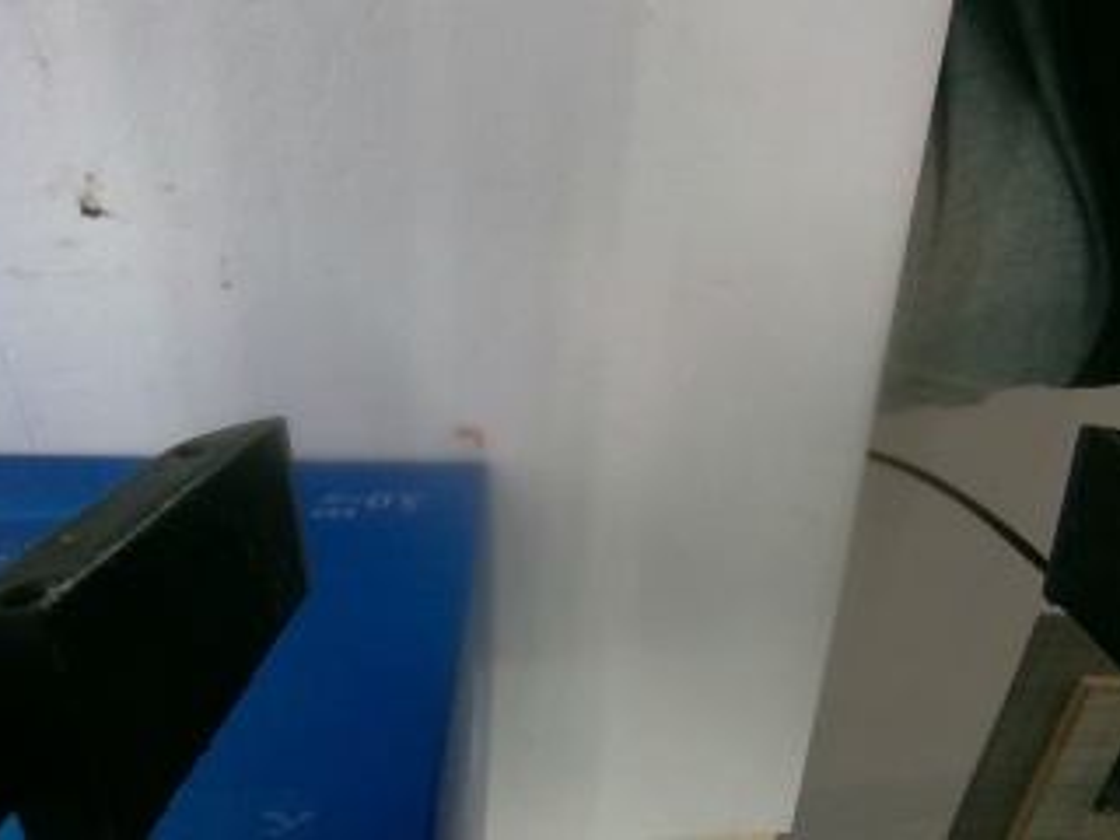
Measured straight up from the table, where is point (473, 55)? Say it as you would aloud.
Zero centimetres
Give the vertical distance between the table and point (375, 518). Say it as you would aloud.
Four centimetres
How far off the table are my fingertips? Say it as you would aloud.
Fourteen centimetres
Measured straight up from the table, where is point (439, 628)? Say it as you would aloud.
Nine centimetres
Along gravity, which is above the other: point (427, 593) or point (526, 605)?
Point (427, 593)
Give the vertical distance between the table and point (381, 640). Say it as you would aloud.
Nine centimetres
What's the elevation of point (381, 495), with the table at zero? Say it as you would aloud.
Two centimetres
